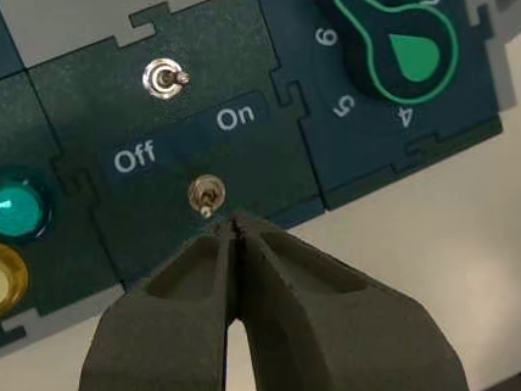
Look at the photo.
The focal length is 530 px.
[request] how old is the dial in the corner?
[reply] Can't tell from the photo
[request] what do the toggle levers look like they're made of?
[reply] Shiny metal
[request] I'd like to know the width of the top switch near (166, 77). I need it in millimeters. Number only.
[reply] 18
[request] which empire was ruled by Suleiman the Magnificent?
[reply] Suleiman the Magnificent ruled the Ottoman Empire.
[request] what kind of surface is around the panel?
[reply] Plain, pale, smooth surface
